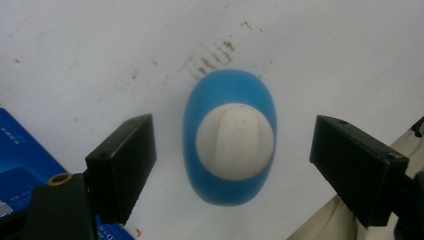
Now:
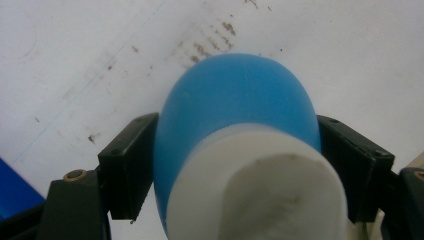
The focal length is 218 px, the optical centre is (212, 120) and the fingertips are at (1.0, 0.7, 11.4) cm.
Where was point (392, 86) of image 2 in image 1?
[363, 91]
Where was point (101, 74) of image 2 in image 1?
[127, 82]
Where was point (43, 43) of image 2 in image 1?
[82, 58]
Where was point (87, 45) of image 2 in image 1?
[116, 60]
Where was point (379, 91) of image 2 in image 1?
[352, 95]
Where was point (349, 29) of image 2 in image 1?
[326, 45]
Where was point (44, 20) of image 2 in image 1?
[84, 41]
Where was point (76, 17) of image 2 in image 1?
[109, 38]
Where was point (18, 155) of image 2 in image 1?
[59, 148]
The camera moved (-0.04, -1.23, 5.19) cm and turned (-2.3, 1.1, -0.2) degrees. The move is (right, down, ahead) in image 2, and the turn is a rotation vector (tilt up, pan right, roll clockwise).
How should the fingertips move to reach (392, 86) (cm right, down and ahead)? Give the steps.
Same point in image 1: (363, 91)
Lens distortion: small
Without the rotation = (363, 91) rotated by (2.3, -1.1, 0.2) degrees = (358, 83)
Shift in x = 358 - 392 = -34 px
Pixels from centre = 358 - 212 = 146 px
Depth = (focal length * move right - pixels from centre * move ahead) / shift = (218 * (-0.04) - 146 * 5.19) / (-34) = (-8.72 - 757.74) / (-34) = -766.46 / (-34) = 22.5 cm
Right of the camera: about 18.8 cm
Down from the camera: about -3.5 cm
From the fingertips = (right, down, depth) - fingertips = (18.8, -3.5, 22.5) - (1.0, 0.7, 11.4) = (17.8, -4.2, 11.1) cm
Would the fingertips close on that exact spot? no
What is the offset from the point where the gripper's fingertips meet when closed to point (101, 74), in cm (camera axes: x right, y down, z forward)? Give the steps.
Same point in image 1: (127, 82)
Lens distortion: small
Without the rotation = (127, 82) rotated by (2.3, -1.1, 0.2) degrees = (122, 72)
Shift in x = 122 - 101 = 21 px
Pixels from centre = 122 - 212 = -90 px
Depth = (focal length * move right - pixels from centre * move ahead) / shift = (218 * (-0.04) - (-90) * 5.19) / 21 = (-8.72 - (-467.1)) / 21 = 458.38 / 21 = 21.8 cm
Right of the camera = (x - centre x) * depth / focal length = (101 - 212) * 21.8 / 218 = -11.1 cm
Down from the camera = (y - centre y) * depth / focal length = (74 - 120) * 21.8 / 218 = -4.6 cm
From the fingertips = (right, down, depth) - fingertips = (-11.1, -4.6, 21.8) - (1.0, 0.7, 11.4) = (-12.1, -5.3, 10.4) cm
Would the fingertips close on that exact spot? no
